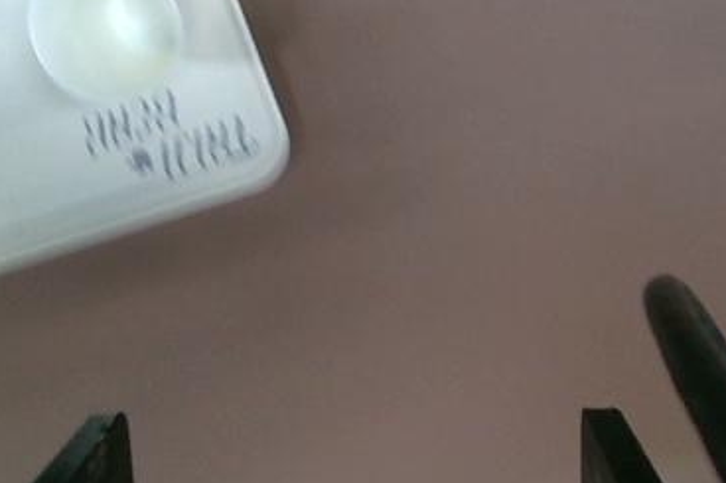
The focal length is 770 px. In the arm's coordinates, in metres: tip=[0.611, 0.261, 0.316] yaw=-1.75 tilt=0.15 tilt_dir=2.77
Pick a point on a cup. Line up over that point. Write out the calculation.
Cup: pixel (105, 20)
Going straight down, the gripper lands at: (396, 107)
Offset right in the image ≈ -0.159 m
Offset up in the image ≈ 0.060 m
Image right, in the arm's axes = (cos(yaw), sin(yaw)) = (cos(-1.75), sin(-1.75)) = (-0.178, -0.984)
Image up, in the arm's axes = (-sin(yaw), cos(yaw)) = (0.984, -0.178)
Move = offset right · image right + offset up · image up = -0.159 · (-0.178, -0.984) + 0.060 · (0.984, -0.178) = (0.087, 0.146) m
New position = tip + move = (0.611, 0.261) + (0.087, 0.146) = (0.698, 0.407) m
Distance to move = √(0.087² + 0.146²) = 0.170 m
Lined up already (within 0.02 m)? 0.170 ≥ 0.02, so no
